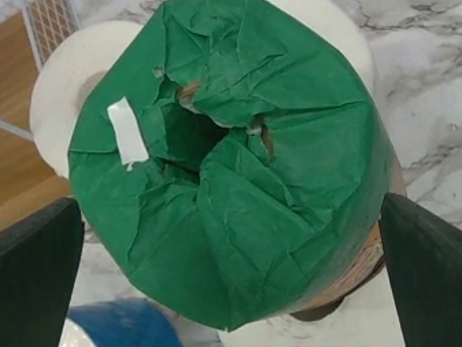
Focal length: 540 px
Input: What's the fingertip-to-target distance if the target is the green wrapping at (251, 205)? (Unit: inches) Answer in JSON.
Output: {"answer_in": 0.6}
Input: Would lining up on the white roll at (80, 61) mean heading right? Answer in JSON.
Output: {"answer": false}
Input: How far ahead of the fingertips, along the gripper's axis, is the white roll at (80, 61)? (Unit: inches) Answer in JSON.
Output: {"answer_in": 7.1}
